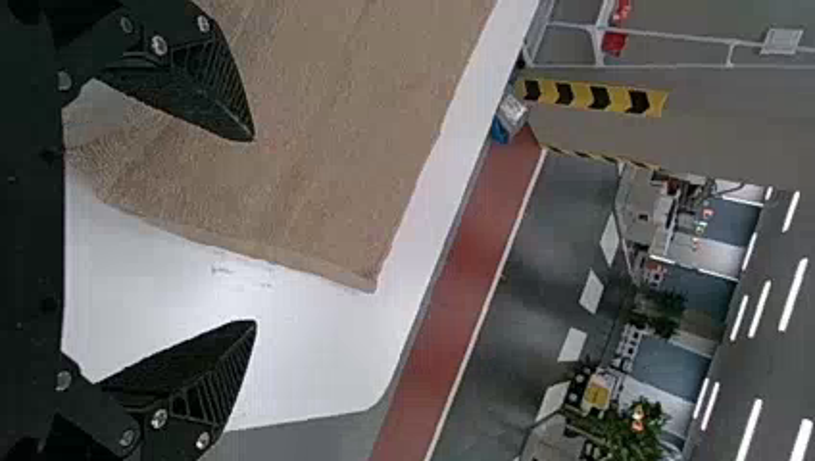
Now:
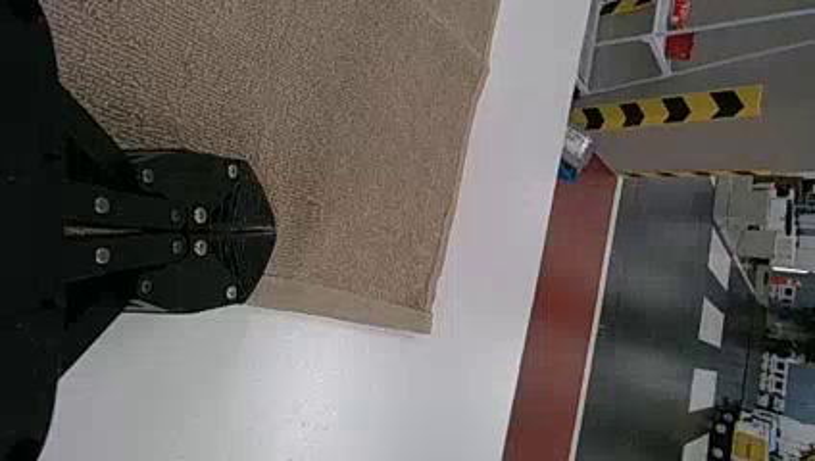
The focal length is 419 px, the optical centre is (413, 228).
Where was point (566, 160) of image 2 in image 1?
[501, 123]
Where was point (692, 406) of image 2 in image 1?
[562, 357]
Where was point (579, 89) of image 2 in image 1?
[525, 61]
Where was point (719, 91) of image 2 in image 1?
[635, 90]
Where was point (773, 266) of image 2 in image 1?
[650, 253]
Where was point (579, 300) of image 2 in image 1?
[488, 250]
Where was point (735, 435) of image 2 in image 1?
[589, 384]
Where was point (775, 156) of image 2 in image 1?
[664, 155]
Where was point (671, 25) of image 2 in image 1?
[611, 22]
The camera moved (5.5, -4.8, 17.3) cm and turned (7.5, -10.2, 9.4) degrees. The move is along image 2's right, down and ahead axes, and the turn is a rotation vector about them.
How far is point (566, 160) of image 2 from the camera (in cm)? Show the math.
Match in image 1: (501, 123)
Lens distortion: small
Without the rotation = (501, 123) rotated by (-7.5, 10.2, -9.4) degrees = (564, 156)
Disparity in y = 156 - 160 = -4 px, too small to triangulate
Depth by eye ~ 203.8 cm
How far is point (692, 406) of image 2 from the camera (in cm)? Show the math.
Match in image 1: (562, 357)
Lens distortion: small
Without the rotation = (562, 357) rotated by (-7.5, 10.2, -9.4) degrees = (690, 398)
Disparity in y = 398 - 406 = -8 px, too small to triangulate
Depth by eye ~ 552.8 cm
